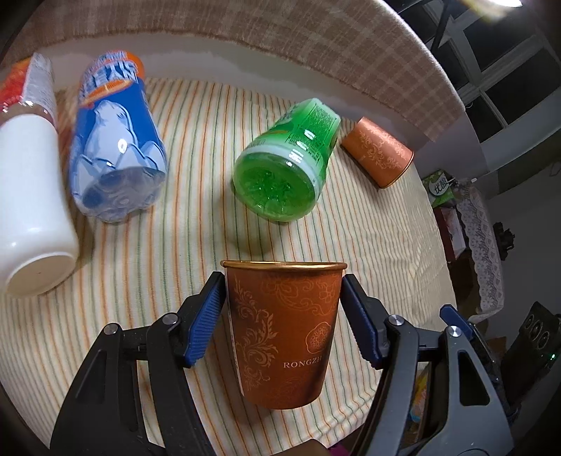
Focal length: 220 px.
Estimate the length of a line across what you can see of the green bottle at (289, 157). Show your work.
Physical span ≈ 5.6 cm
Edge pixels: (264, 132), (321, 189)
Span in pixels = √((321 - 264)² + (189 - 132)²) = 81 px
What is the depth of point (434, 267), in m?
0.31
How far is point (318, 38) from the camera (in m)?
0.18
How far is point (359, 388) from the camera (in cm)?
16.2
